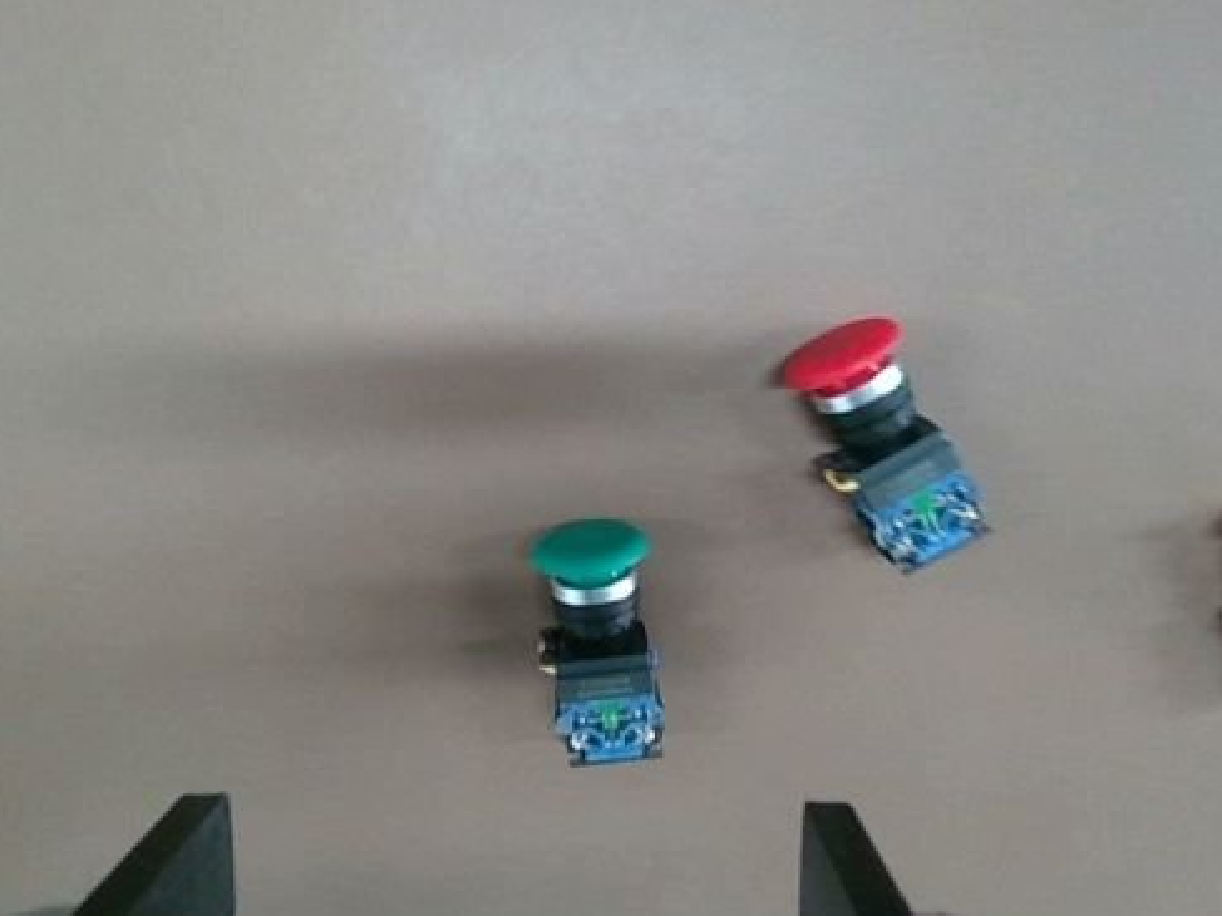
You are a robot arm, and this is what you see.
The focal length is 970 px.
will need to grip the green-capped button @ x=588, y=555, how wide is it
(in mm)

38 mm

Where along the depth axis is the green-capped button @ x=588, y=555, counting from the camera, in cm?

32 cm

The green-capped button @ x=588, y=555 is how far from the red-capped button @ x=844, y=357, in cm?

10 cm

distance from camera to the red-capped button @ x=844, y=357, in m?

0.30 m

